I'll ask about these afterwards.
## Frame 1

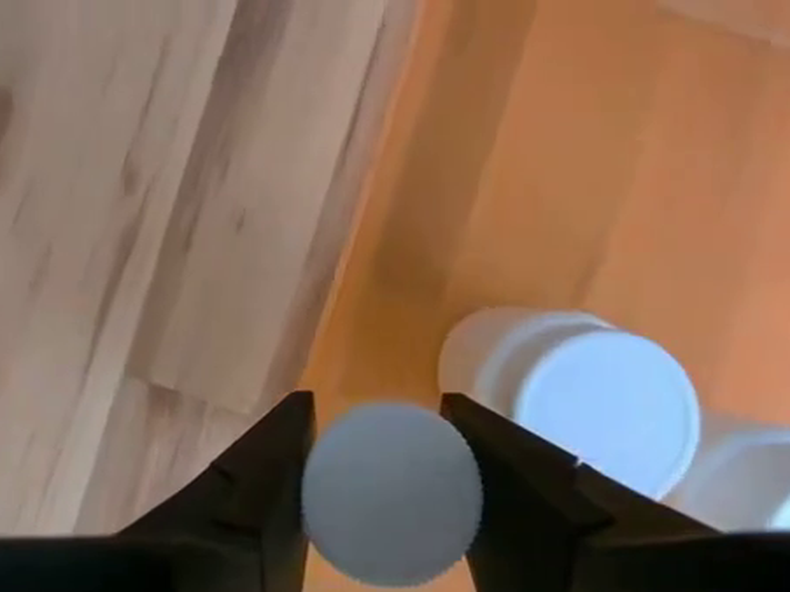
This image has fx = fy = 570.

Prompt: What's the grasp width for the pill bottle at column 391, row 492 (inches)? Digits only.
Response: 1.0

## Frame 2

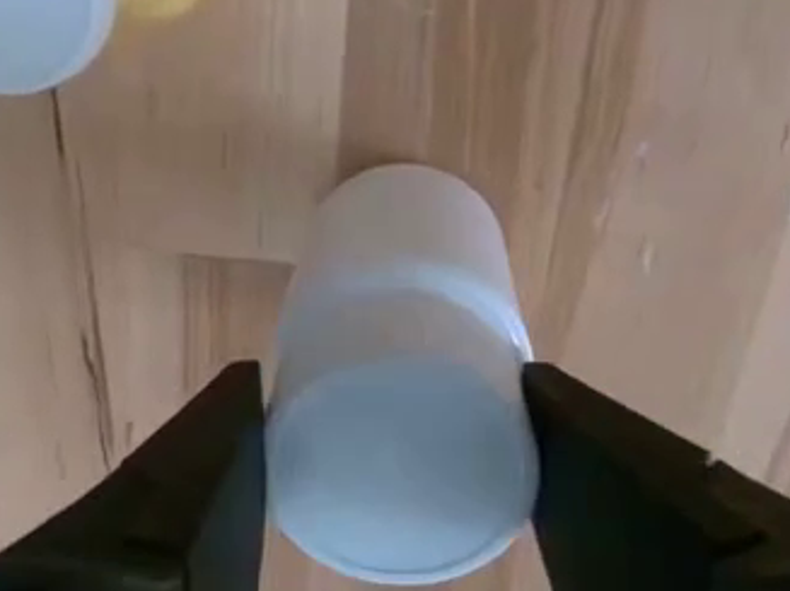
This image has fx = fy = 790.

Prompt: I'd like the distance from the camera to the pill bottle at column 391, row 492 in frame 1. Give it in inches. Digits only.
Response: 3.1

